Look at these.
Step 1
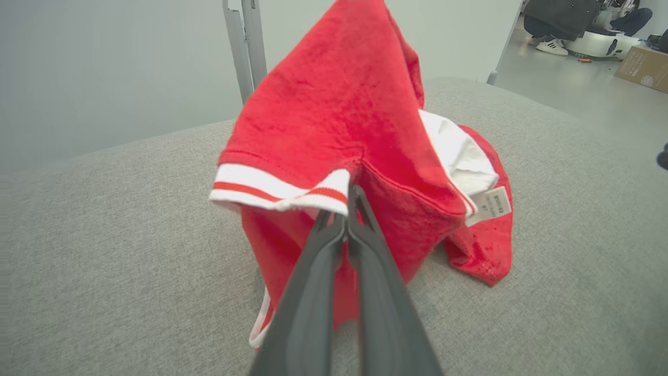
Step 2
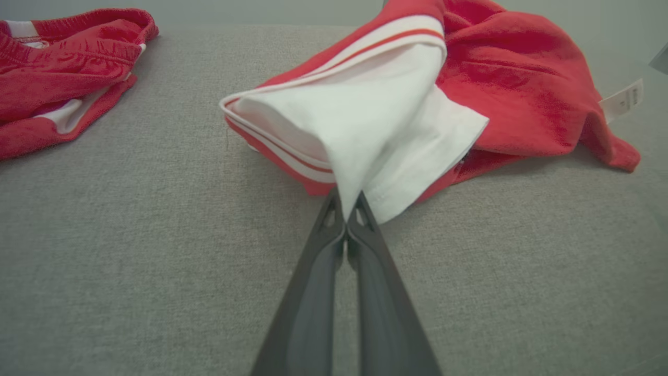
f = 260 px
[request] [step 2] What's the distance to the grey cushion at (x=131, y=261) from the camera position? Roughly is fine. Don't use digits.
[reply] one hundred thirty-one millimetres
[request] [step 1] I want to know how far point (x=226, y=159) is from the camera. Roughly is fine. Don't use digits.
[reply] one hundred seven millimetres
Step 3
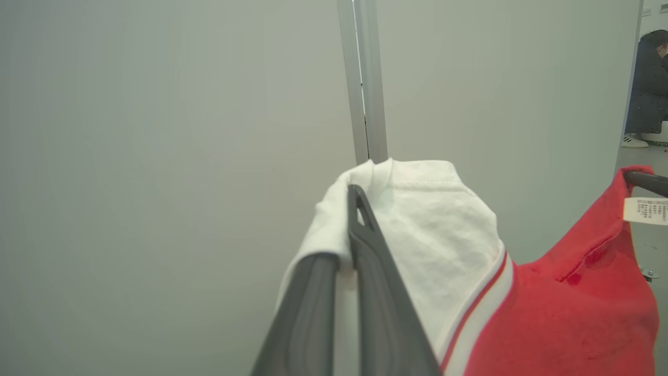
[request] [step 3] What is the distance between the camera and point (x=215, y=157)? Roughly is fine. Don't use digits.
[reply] four hundred nineteen millimetres
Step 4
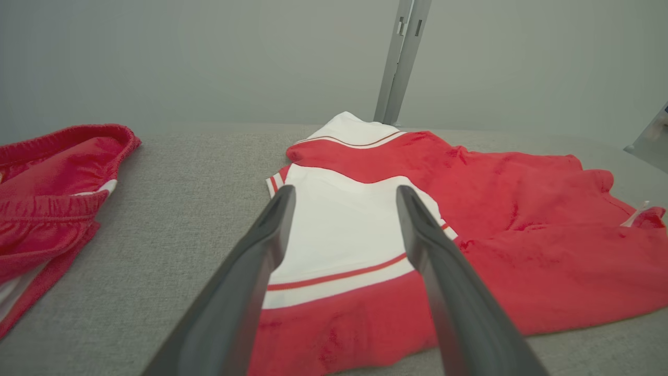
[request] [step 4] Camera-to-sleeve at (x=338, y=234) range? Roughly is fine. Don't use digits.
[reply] one hundred ninety-two millimetres
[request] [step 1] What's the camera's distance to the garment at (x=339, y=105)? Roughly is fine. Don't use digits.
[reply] one hundred ten millimetres
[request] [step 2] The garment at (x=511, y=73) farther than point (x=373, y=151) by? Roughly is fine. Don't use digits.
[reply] seventy-eight millimetres
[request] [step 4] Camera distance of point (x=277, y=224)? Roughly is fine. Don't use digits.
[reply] eighty-three millimetres
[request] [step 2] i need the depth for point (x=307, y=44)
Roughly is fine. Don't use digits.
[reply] three hundred six millimetres
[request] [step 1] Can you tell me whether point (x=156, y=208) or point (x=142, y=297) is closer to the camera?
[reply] point (x=142, y=297)
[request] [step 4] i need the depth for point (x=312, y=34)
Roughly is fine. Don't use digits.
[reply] five hundred fifty-five millimetres
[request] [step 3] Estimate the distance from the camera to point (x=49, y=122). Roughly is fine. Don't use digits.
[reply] three hundred twenty-six millimetres
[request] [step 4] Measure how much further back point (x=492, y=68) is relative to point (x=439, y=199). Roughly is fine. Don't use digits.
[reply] four hundred twenty-eight millimetres
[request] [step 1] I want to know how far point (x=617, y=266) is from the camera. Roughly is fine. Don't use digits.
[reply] two hundred ten millimetres
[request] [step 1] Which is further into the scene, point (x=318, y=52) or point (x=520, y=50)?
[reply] point (x=520, y=50)
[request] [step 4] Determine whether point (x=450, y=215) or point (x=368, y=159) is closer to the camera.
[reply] point (x=450, y=215)
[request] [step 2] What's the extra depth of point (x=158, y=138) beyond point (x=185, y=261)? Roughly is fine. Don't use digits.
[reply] forty-eight millimetres
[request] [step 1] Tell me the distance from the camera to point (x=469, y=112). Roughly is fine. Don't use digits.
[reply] four hundred seven millimetres
